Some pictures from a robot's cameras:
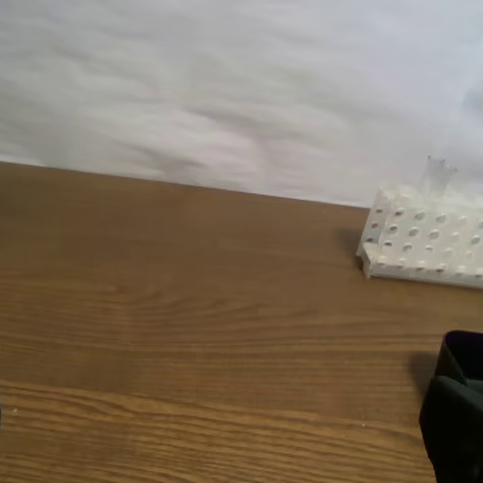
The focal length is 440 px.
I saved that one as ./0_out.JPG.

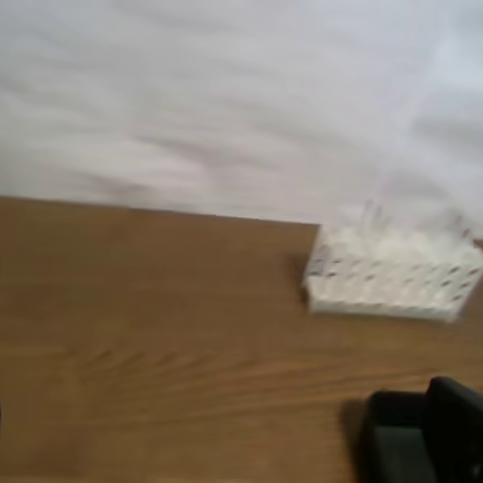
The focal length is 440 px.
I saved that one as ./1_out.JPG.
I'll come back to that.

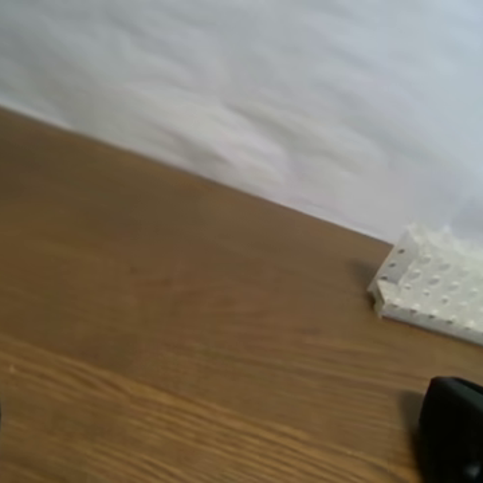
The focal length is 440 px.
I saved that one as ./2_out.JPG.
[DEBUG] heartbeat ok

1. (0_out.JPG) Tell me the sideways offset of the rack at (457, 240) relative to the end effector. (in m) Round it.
right: 0.24 meters
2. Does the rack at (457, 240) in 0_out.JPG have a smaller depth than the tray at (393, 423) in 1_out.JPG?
no
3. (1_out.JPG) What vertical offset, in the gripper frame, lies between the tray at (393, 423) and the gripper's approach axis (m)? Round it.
down: 0.24 meters
